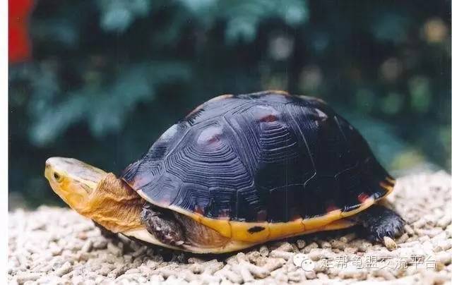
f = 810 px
Operator: Tell me the distance from the camera to the turtle shell at (262, 165). (in inches) Answer in a sentence.
Robot: In camera coordinates, the turtle shell at (262, 165) has a depth of 18.1 in.
Operator: Quick check: how far is the spot at pixel (272, 214) from the turtle shell at (262, 165)? (in inches) Answer in a sentence.
Robot: The real-world distance between the spot at pixel (272, 214) and the turtle shell at (262, 165) is approximately 1.1 in.
Operator: Camera-to-spot at pixel (217, 88) range? (in inches) Answer in a sentence.
Robot: The spot at pixel (217, 88) is at a depth of 23.9 in.
Operator: Find the depth of the spot at pixel (272, 214). (in inches) Answer in a sentence.
Robot: The spot at pixel (272, 214) has a depth from the camera of 17.8 in.
